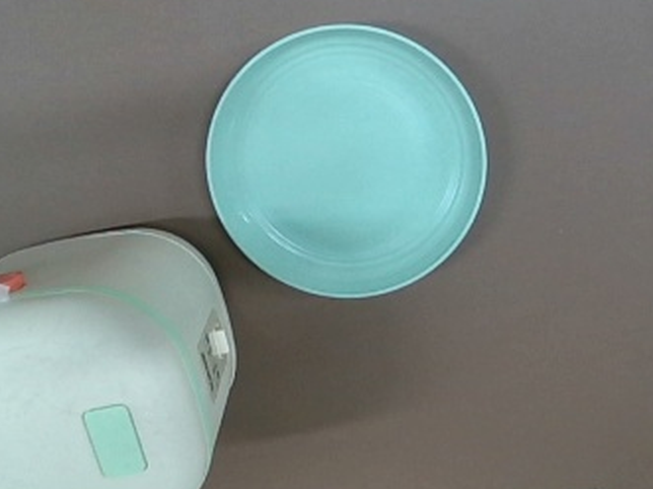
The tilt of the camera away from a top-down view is 19 deg.
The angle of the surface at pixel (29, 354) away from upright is 76 deg.
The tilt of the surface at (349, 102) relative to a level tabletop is 1 deg.
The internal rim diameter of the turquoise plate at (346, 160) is 19 cm.
